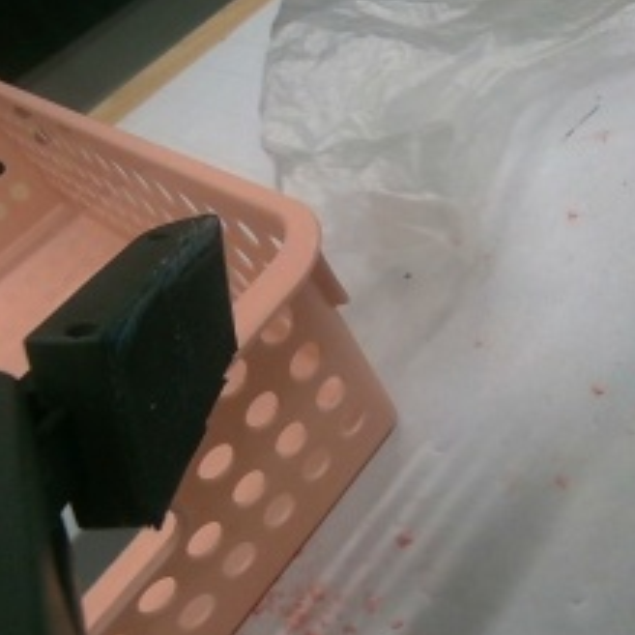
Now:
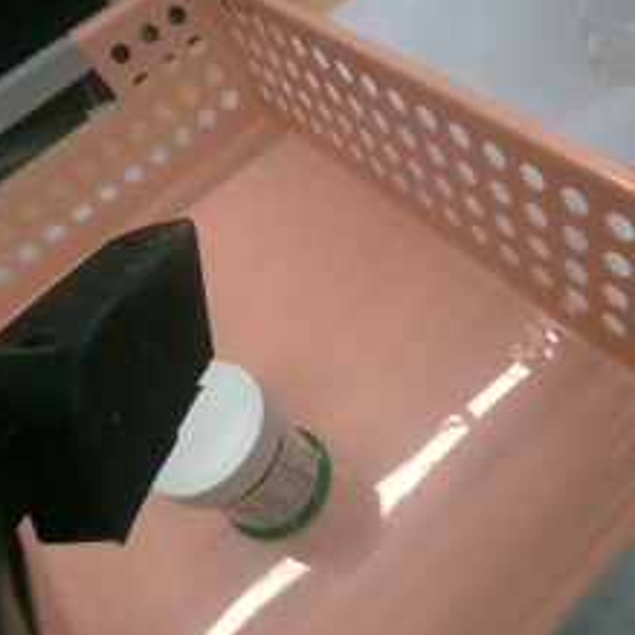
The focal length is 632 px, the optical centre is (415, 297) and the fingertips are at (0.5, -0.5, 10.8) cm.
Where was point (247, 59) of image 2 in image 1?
[27, 154]
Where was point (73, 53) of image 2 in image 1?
out of view
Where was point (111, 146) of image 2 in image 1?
out of view
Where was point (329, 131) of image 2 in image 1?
[109, 216]
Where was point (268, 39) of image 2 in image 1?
[39, 137]
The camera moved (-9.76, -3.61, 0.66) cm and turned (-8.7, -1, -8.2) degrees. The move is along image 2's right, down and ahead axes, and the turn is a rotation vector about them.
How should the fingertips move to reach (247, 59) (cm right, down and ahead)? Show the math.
Match in image 1: (27, 154)
Lens distortion: small
With the camera's turn undone = (27, 154) rotated by (8.7, 1, 8.2) degrees = (54, -6)
Shift in x = 54 - 247 = -193 px
Pixels from centre = 54 - 415 = -361 px
Depth = (focal length * move right - pixels from centre * move ahead) / shift = (632 * (-9.76) - (-361) * 0.66) / (-193) = (-6168.32 - (-238.26)) / (-193) = -5930.06 / (-193) = 30.7 cm
Right of the camera = (x - centre x) * depth / focal length = (247 - 415) * 30.7 / 632 = -8.2 cm
Down from the camera = (y - centre y) * depth / focal length = (59 - 297) * 30.7 / 632 = -11.6 cm
Offset = (right, down, depth) - fingertips = (-8.2, -11.6, 30.7) - (0.5, -0.5, 10.8) = (-8.7, -11.1, 19.9) cm
Would closing now pinch that exact spot? no
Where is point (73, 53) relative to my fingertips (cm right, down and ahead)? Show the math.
Match in image 1: out of view, so can't triangulate
Estimated depth ≈ 26.2 cm
Right of the camera = (x - centre x) * depth / focal length = (73 - 415) * 26.2 / 632 = -14.2 cm
Down from the camera = (y - centre y) * depth / focal length = (53 - 297) * 26.2 / 632 = -10.1 cm
Offset = (right, down, depth) - fingertips = (-14.2, -10.1, 26.2) - (0.5, -0.5, 10.8) = (-14.7, -9.6, 15.4) cm
Would closing now pinch that exact spot? no
